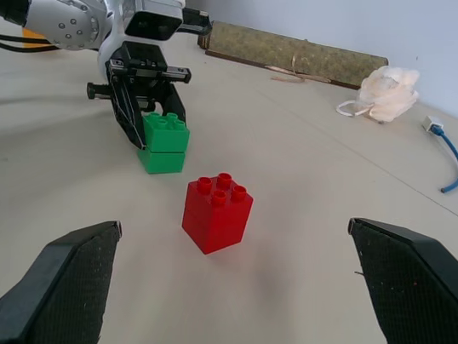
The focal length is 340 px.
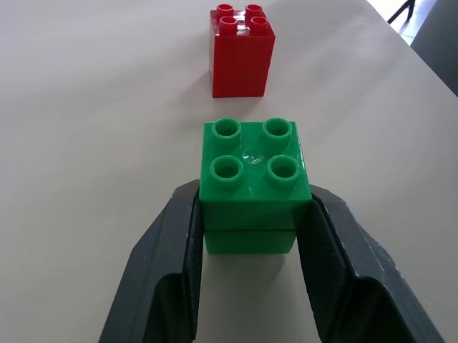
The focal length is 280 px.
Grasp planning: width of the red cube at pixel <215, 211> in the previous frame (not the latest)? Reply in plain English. Best guess: 4.2 cm.
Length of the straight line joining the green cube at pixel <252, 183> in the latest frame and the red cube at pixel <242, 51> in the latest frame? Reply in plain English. They're about 9.2 cm apart.
